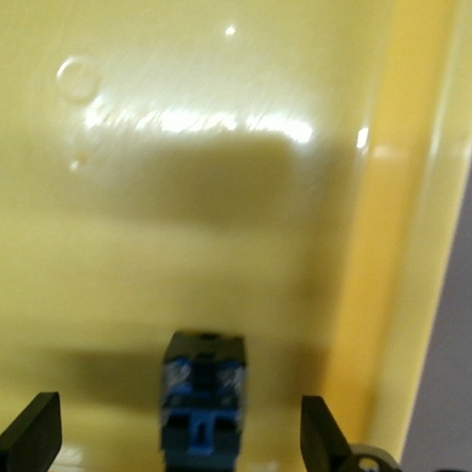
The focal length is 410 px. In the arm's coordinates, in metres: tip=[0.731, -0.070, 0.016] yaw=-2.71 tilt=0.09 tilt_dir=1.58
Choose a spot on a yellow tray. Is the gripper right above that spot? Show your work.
Yellow tray: at (104, 174)
Going straight down, the gripper lands at: (184, 406)
Offset right in the picture ≈ -0.030 m
Offset up in the picture ≈ 0.091 m
Picture right, in the arm's axes = (cos(yaw), sin(yaw)) = (cos(-2.71), sin(-2.71)) = (-0.908, -0.418)
Picture up, in the arm's axes = (-sin(yaw), cos(yaw)) = (0.418, -0.908)
Move = offset right × picture right + offset up × picture up = -0.030 × (-0.908, -0.418) + 0.091 × (0.418, -0.908) = (0.065, -0.070) m
New position = tip + move = (0.731, -0.070) + (0.065, -0.070) = (0.796, -0.140) m
Distance to move = √(0.065² + (-0.070)²) = 0.096 m
Lined up (within 0.02 m)? 0.096 ≥ 0.02, so no
